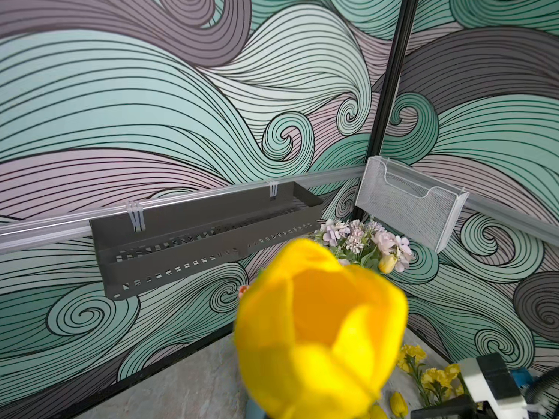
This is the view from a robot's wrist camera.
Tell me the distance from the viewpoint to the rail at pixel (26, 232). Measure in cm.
39 centimetres
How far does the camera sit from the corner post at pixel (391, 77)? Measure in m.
0.68 metres
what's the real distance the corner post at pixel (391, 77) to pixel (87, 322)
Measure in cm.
90 centimetres
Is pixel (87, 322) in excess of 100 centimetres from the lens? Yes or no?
No
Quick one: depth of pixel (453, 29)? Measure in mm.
555 millimetres
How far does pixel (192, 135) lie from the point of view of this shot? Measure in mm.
489 millimetres
